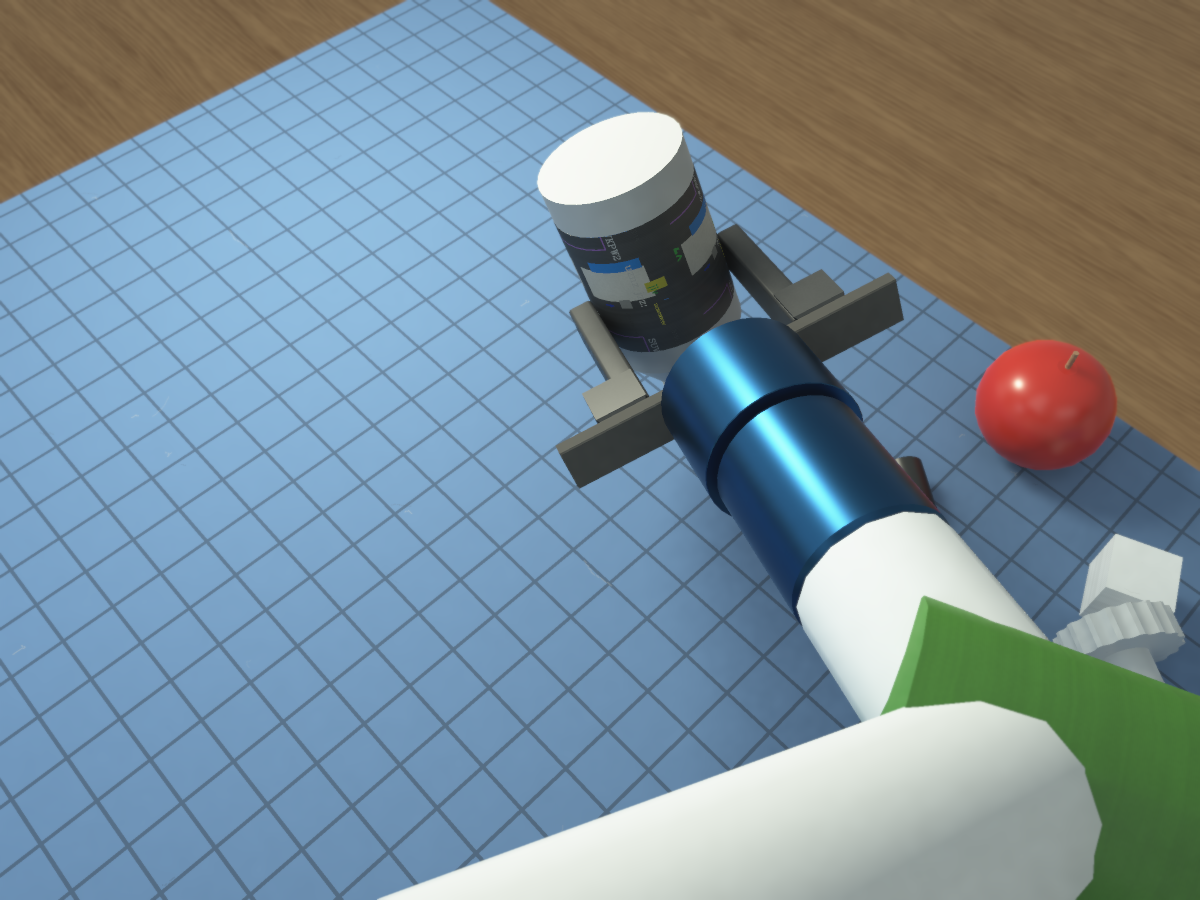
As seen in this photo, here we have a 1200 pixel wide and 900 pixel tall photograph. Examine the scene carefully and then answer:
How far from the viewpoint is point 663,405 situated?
1.209 ft

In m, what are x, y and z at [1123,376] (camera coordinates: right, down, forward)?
(0.772, -0.108, 1.549)

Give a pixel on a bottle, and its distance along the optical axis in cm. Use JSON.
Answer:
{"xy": [640, 236], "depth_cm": 38.6}

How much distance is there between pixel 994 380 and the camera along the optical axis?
0.489 metres

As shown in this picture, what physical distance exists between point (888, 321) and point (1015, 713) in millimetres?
188

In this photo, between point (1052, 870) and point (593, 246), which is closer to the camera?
point (1052, 870)

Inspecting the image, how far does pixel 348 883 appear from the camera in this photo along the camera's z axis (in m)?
0.400

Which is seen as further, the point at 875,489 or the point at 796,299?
the point at 796,299

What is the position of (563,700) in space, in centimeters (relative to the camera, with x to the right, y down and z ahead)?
(-1.5, 10.6, 44.2)

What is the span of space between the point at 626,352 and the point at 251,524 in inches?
7.70

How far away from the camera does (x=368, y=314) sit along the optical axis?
0.561 metres

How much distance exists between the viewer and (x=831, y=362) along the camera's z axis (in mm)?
548

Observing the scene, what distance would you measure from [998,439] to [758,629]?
0.146 m

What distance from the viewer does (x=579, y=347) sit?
55.1 centimetres

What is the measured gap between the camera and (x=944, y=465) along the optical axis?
1.683 ft

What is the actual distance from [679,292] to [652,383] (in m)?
0.135

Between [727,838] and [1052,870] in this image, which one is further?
[1052,870]

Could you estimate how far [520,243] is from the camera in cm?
59.3
